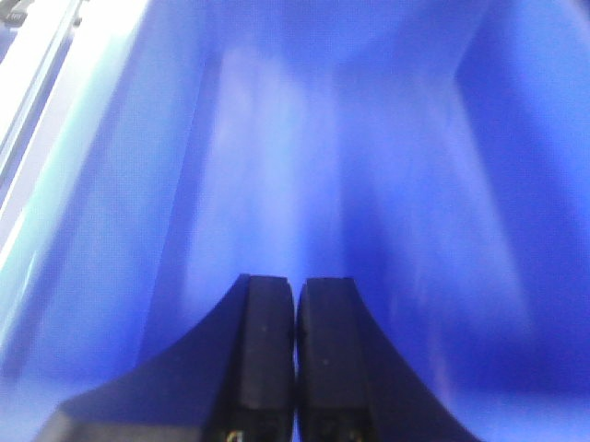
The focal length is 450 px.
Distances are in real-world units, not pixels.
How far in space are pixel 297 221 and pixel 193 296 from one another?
4.55 inches

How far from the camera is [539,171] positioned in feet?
1.242

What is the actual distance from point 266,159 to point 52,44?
0.965ft

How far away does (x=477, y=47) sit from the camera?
515mm

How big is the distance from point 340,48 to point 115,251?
0.379 meters

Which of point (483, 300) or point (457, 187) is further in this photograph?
point (457, 187)

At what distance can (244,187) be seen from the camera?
1.416ft

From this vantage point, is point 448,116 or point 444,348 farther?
point 448,116

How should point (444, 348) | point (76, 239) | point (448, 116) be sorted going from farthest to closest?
1. point (448, 116)
2. point (444, 348)
3. point (76, 239)

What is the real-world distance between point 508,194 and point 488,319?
0.397 ft

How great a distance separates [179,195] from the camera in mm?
418

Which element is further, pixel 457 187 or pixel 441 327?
pixel 457 187

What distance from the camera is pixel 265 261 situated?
1.264ft

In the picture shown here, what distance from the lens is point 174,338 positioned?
1.095ft

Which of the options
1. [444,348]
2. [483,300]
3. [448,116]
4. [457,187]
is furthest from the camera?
[448,116]

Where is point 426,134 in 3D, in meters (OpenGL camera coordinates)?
(0.157, 0.072, -0.502)

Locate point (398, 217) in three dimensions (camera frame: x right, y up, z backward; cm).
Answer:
(10.8, -1.7, -42.7)

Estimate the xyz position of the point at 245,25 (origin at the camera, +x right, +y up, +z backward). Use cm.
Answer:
(-4.2, 19.7, -51.5)

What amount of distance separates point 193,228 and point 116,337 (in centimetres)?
13.1

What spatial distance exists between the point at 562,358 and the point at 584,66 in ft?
0.702

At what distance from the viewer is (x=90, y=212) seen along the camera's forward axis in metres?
0.233

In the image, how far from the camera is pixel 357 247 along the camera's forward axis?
403 mm

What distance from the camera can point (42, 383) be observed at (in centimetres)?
19.4
